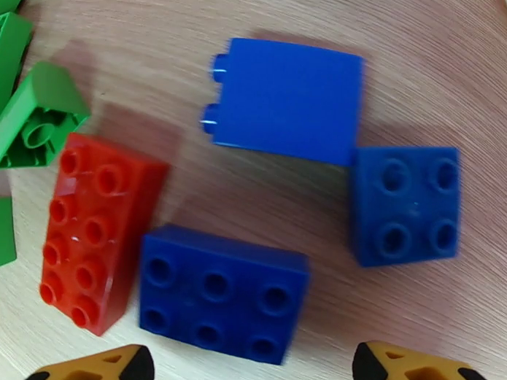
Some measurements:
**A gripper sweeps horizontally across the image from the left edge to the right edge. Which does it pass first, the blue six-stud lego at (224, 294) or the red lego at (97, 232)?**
the red lego

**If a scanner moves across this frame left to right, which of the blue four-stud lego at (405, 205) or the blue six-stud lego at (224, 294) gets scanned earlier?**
the blue six-stud lego

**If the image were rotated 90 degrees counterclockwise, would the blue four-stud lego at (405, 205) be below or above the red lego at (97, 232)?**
above

